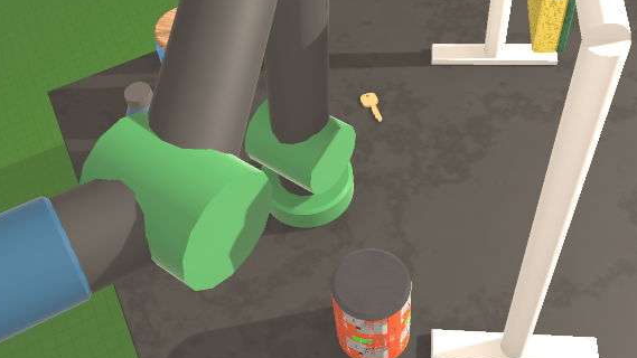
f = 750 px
> What is the Euclidean distance between the can at 372,305 and pixel 393,352? (Unit: cm)
About 9.1 centimetres apart.
> What is the Euclidean distance between pixel 344,321 and pixel 180,260? (Unit: cm)
About 30.3 centimetres apart.
> What is the Euclidean distance between pixel 317,124 and pixel 340,114? (Unit: cm)
About 19.9 centimetres apart.
> What is the Euclidean distance between pixel 623,39 and pixel 485,355? (Unit: cm)
About 41.4 centimetres apart.
> What's the depth of pixel 344,321 in this frame? (Unit: cm)
About 69.7 centimetres.
